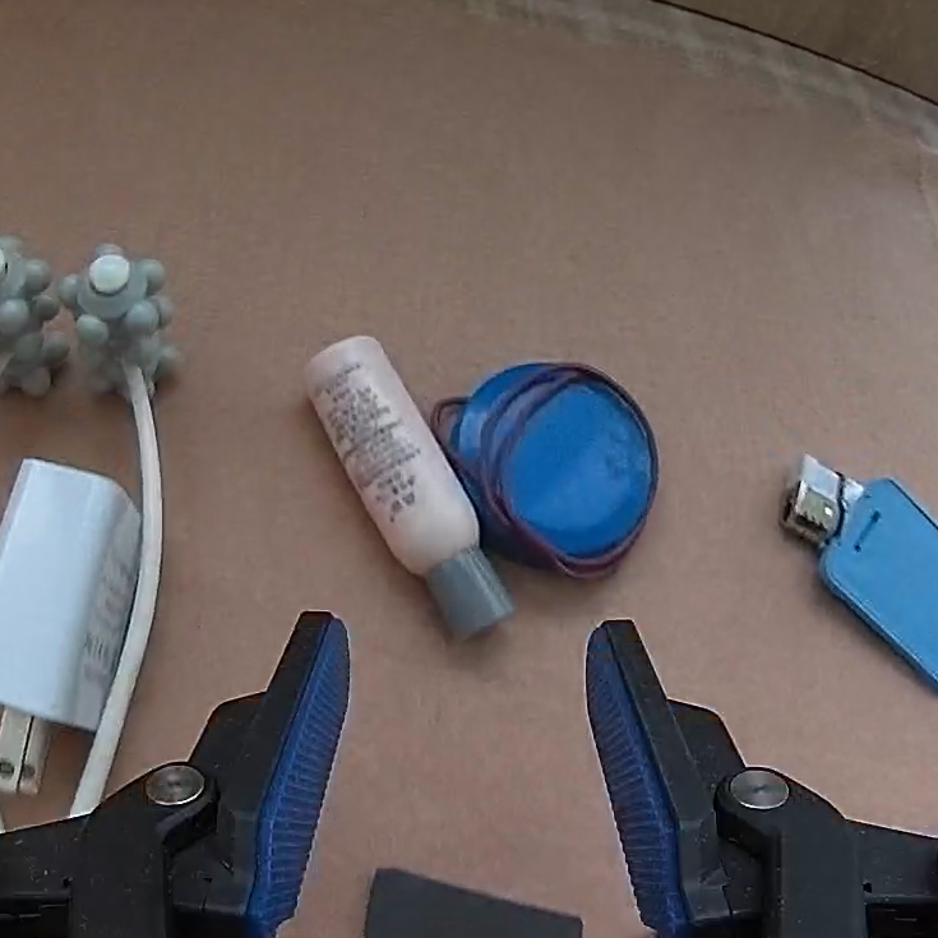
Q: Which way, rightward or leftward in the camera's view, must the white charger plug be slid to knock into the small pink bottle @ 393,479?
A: rightward
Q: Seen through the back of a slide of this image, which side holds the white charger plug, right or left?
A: right
